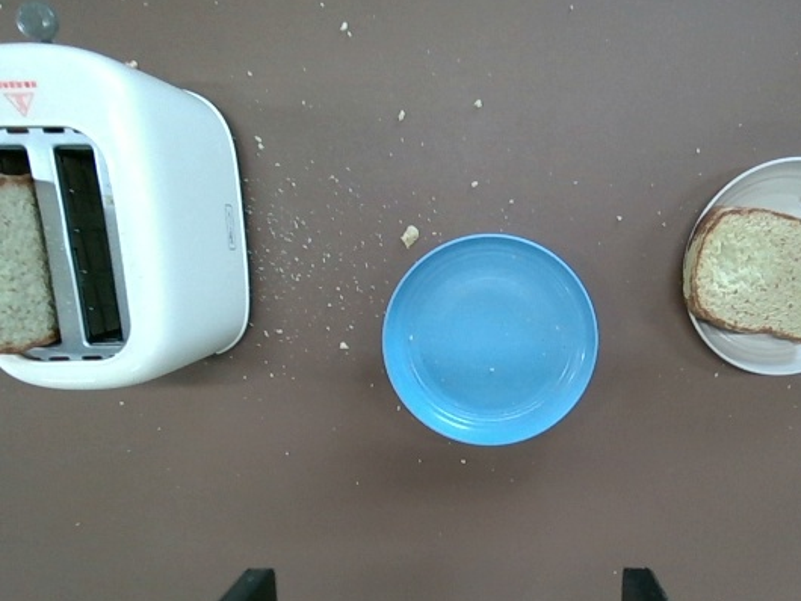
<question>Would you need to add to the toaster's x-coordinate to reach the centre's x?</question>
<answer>Yes</answer>
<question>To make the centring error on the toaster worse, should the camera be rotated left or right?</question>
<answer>Right</answer>
